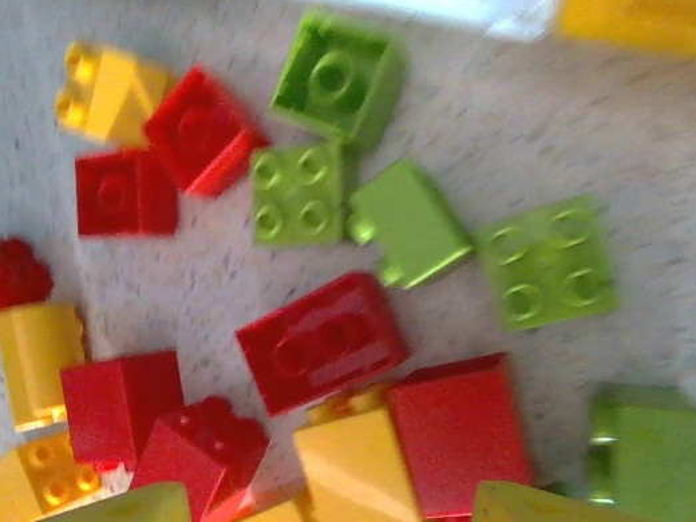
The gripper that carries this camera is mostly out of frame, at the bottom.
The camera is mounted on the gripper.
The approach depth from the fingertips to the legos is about 8 cm.
